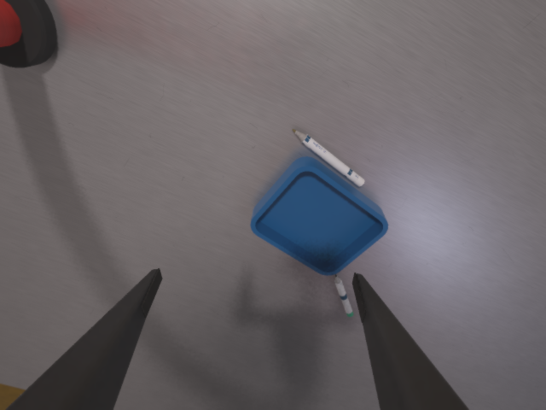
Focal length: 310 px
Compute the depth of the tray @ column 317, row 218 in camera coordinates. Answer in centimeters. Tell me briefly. About 44.2 cm.
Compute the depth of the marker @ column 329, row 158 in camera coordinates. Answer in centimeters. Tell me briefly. About 38.4 cm.
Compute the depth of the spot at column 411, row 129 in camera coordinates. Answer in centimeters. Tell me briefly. About 37.1 cm.
